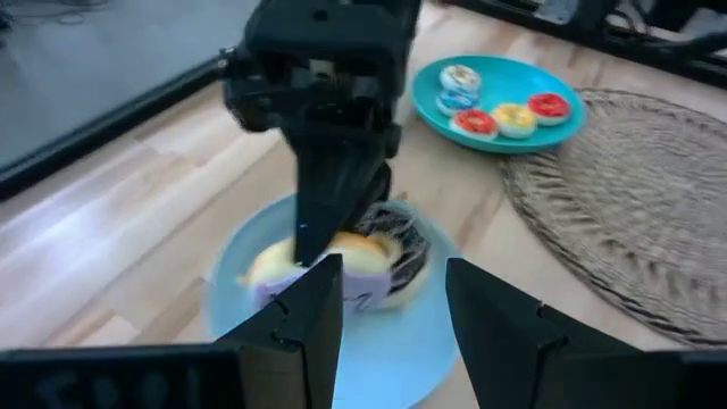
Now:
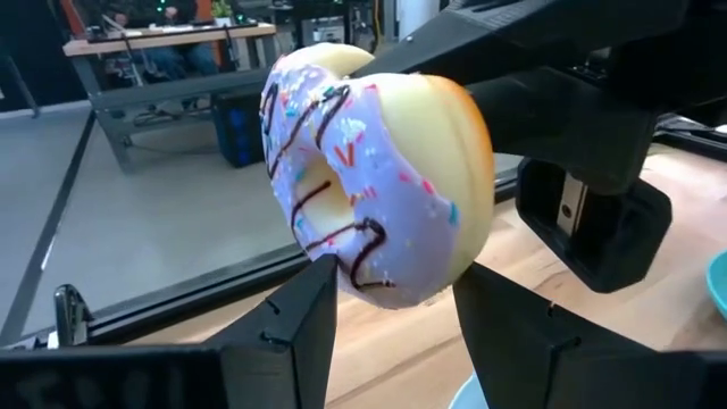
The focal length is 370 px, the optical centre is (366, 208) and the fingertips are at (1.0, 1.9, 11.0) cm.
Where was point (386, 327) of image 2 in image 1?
[164, 196]
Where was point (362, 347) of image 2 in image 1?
[148, 216]
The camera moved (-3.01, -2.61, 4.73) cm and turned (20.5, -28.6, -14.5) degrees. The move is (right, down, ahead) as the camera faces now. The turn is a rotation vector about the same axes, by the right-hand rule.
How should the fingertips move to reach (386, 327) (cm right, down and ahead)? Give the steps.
Same point in image 1: (164, 196)
Lens distortion: small
With the camera's turn undone = (164, 196) rotated by (-20.5, 28.6, 14.5) degrees = (355, 303)
Parallax in x = 355 - 386 = -31 px
Pixels from centre = 355 - 366 = -11 px
Depth = (focal length * move right - pixels from centre * move ahead) / parallax = (370 * (-3.01) - (-11) * 4.73) / (-31) = (-1113.7 - (-52.03)) / (-31) = -1061.67 / (-31) = 34.2 cm
Right of the camera = (x - centre x) * depth / focal length = (386 - 366) * 34.2 / 370 = 1.8 cm
Down from the camera = (y - centre y) * depth / focal length = (327 - 208) * 34.2 / 370 = 11.0 cm
From the fingertips = (right, down, depth) - fingertips = (1.8, 11.0, 34.2) - (1.0, 1.9, 11.0) = (0.8, 9.1, 23.2) cm
Between the fingers? no
